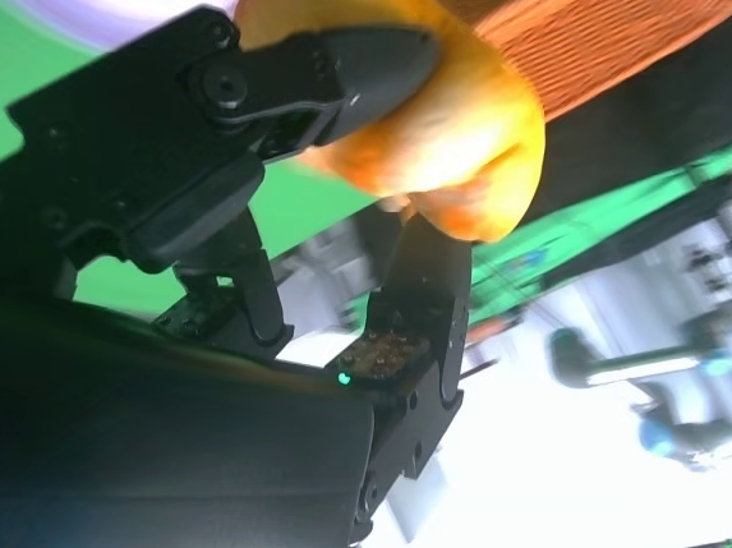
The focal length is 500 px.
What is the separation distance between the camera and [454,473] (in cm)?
196.1

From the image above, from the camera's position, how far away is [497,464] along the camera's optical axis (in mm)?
1912

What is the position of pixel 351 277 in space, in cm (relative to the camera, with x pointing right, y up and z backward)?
(-2.8, -0.8, -101.2)

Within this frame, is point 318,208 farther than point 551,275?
No

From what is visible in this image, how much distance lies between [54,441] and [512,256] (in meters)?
0.969

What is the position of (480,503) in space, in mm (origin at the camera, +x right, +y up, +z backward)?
(450, -899, -1915)

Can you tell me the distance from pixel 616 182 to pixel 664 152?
9.2 centimetres

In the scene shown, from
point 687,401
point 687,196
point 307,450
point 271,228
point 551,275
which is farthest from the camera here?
point 687,401

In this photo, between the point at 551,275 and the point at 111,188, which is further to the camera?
the point at 551,275

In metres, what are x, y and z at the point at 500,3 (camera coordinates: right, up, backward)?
(0.079, 0.159, -0.288)

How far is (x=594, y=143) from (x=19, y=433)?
3.250 ft

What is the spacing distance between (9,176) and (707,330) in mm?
1623

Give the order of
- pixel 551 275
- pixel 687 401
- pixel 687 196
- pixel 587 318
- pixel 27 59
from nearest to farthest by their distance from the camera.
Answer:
1. pixel 27 59
2. pixel 687 196
3. pixel 551 275
4. pixel 687 401
5. pixel 587 318

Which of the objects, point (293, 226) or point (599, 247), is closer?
point (293, 226)

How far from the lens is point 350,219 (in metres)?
1.025

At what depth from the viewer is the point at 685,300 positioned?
1.490m

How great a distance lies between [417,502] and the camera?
4.174ft

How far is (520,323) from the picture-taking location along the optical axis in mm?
1964

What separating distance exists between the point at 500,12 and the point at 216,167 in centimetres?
27.8

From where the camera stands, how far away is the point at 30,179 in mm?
65

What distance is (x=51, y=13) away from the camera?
261mm

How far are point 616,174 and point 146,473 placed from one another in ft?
3.184

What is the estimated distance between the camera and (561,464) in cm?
184.2
